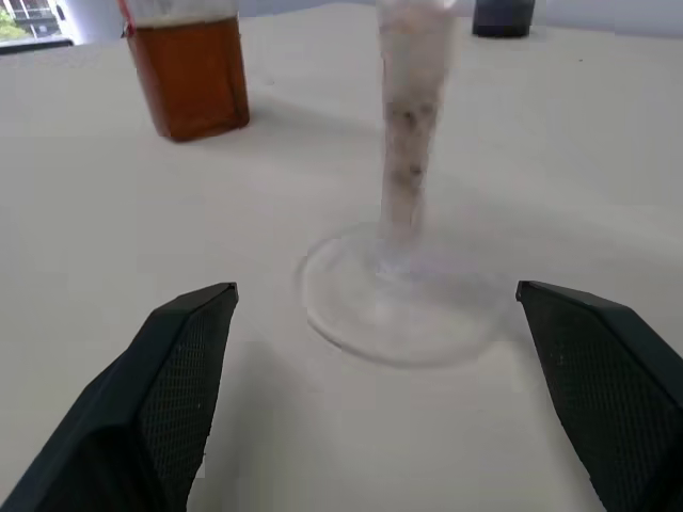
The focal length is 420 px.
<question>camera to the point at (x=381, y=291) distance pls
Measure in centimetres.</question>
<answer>15.1 centimetres</answer>
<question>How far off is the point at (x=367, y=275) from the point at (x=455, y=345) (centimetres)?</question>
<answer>4.3 centimetres</answer>
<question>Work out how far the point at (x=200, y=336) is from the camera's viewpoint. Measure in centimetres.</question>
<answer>7.8 centimetres</answer>
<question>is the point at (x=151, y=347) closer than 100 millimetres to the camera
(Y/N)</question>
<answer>Y</answer>
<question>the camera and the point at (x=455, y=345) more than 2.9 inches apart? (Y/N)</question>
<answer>Y</answer>
